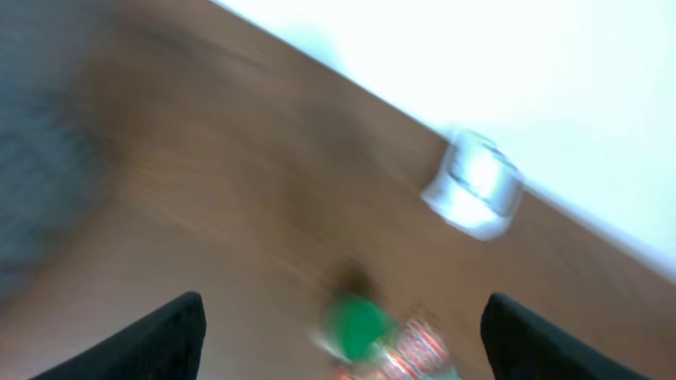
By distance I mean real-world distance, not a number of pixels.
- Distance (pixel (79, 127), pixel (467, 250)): 0.589 m.
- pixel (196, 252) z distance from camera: 0.433 m.
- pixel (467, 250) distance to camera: 0.566 m.
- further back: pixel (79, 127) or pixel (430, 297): Pixel (430, 297).
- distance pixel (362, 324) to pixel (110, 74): 0.474 m.
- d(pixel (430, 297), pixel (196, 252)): 0.339 m.
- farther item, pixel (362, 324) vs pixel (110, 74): Pixel (110, 74).
